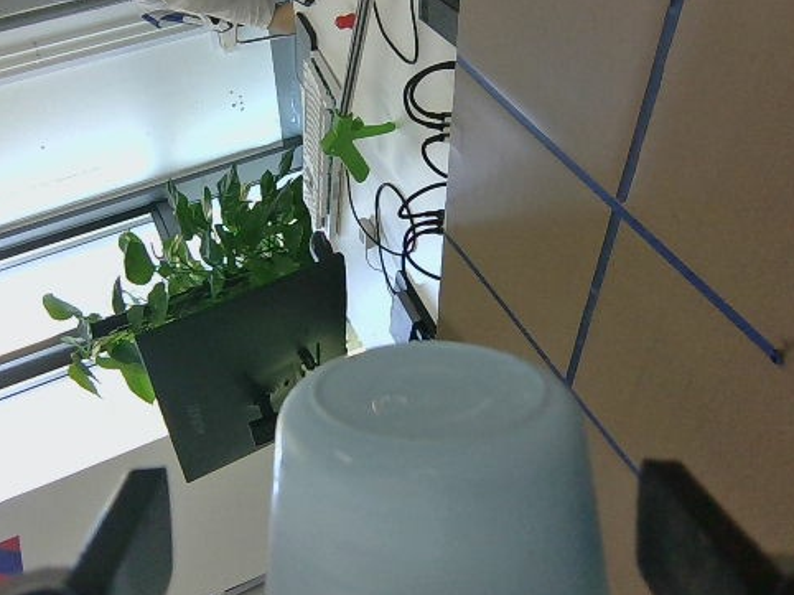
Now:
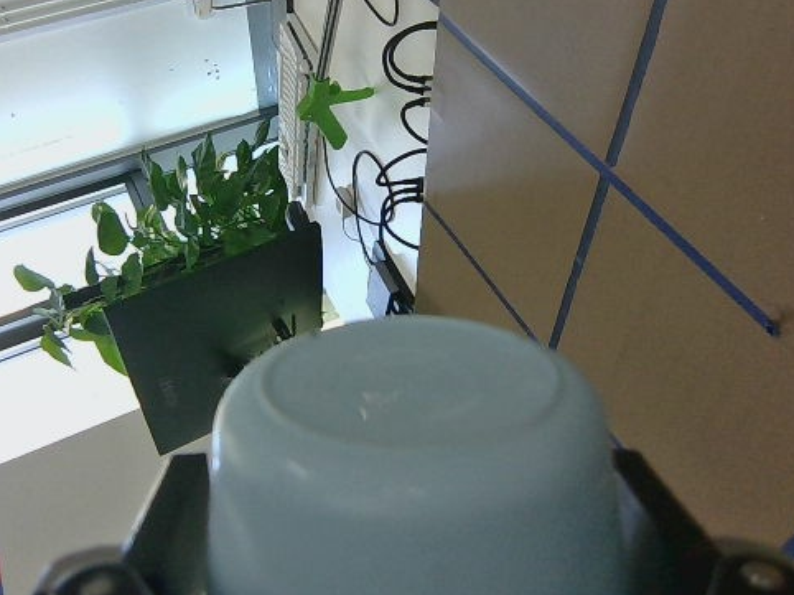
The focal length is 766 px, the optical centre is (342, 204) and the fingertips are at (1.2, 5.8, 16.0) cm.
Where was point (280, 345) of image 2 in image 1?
[322, 366]
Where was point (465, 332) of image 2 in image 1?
[476, 354]
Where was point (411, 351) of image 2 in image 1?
[431, 369]
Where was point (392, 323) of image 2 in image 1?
[415, 348]
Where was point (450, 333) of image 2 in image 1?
[464, 355]
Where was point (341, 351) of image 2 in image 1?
[376, 369]
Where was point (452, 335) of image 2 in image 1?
[465, 357]
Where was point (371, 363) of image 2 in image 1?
[400, 378]
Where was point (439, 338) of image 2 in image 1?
[454, 359]
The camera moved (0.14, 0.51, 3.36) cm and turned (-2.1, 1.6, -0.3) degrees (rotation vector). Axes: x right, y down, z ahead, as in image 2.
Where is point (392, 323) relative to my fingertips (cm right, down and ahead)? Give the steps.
Match in image 1: (415, 348)
Lens distortion: small
Corrected for the turn = (415, 348) rotated by (2.1, -1.6, 0.3) degrees = (392, 319)
Parallax in y = 319 - 323 = -4 px, too small to triangulate
Estimated depth ~ 15.4 cm
Right of the camera = (x - centre x) * depth / focal length = (392 - 342) * 15.4 / 766 = 1.0 cm
Down from the camera = (y - centre y) * depth / focal length = (323 - 204) * 15.4 / 766 = 2.4 cm
Offset = (right, down, depth) - fingertips = (1.0, 2.4, 15.4) - (1.2, 5.8, 16.0) = (-0.2, -3.4, -0.6) cm
If I closed now, would that point be between the fingertips? no
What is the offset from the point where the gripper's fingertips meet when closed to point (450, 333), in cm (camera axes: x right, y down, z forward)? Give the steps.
Match in image 1: (464, 355)
Lens distortion: small, but the shift is too small to rely on once the turn is undone
Estimated depth ~ 14.9 cm
Right of the camera = (x - centre x) * depth / focal length = (450 - 342) * 14.9 / 766 = 2.1 cm
Down from the camera = (y - centre y) * depth / focal length = (333 - 204) * 14.9 / 766 = 2.5 cm
Offset = (right, down, depth) - fingertips = (2.1, 2.5, 14.9) - (1.2, 5.8, 16.0) = (0.9, -3.3, -1.1) cm
If I closed now, would that point be between the fingertips? no
